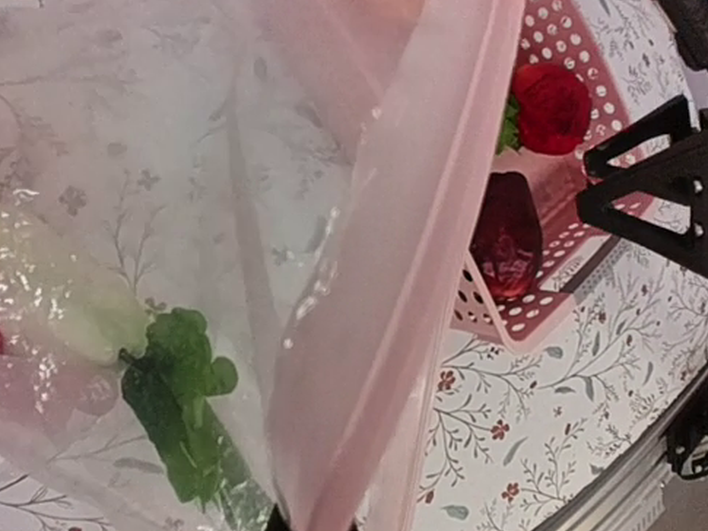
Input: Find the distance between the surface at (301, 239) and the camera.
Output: 12.0 inches.
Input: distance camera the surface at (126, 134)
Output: 10.5 inches.
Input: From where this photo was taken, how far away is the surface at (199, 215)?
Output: 11.2 inches.
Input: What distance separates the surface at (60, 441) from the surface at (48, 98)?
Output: 8.1 inches.
